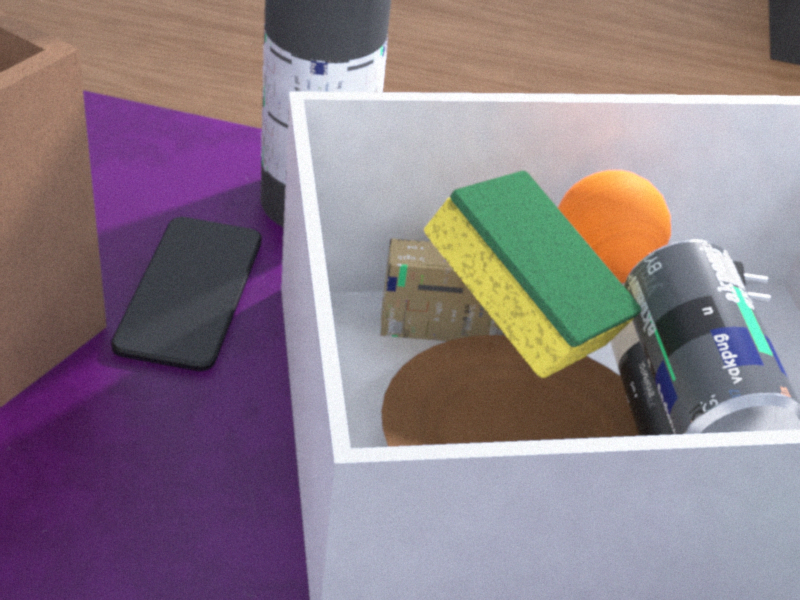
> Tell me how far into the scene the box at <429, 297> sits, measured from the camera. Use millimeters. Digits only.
792
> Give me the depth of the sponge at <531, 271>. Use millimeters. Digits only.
619
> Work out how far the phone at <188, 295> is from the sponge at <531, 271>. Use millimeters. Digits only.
300
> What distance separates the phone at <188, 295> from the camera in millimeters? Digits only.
821
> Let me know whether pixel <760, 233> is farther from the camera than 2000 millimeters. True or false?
false
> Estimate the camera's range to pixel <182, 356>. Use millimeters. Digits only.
778
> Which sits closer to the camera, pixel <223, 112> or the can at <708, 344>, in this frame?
can at <708, 344>
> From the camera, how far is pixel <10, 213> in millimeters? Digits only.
666
